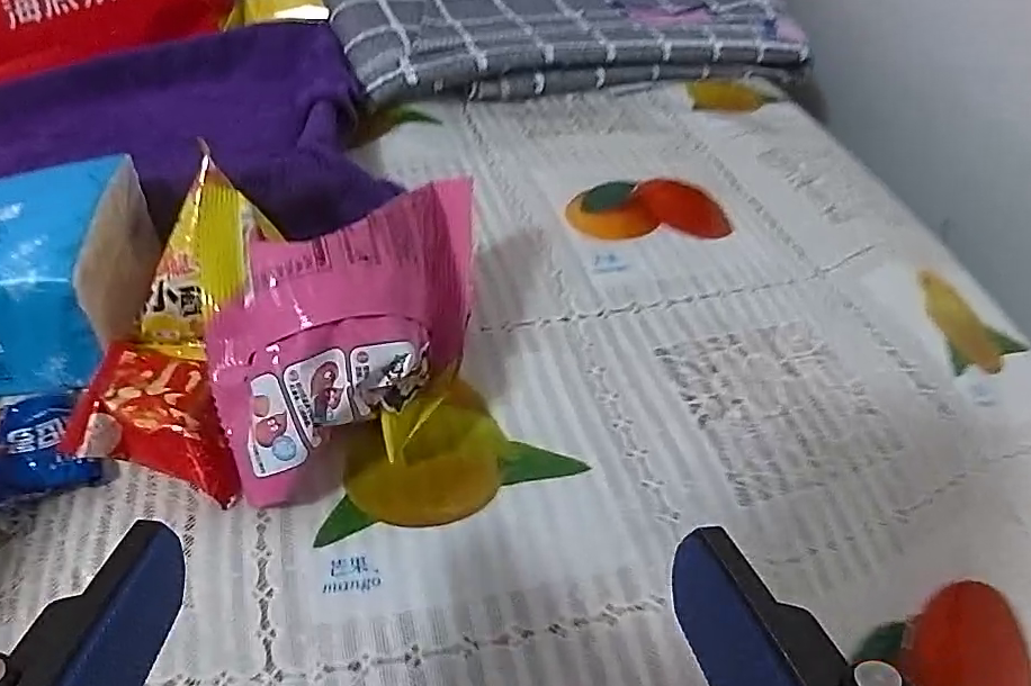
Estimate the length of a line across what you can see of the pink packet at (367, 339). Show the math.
Real size ≈ 8.7 cm
Edge pixels: (214, 390), (469, 306)
Apparent size = √((469 − 214)² + (390 − 306)²) = 268 px
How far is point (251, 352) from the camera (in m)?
0.204
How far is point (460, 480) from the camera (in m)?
0.217
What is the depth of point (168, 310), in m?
0.249
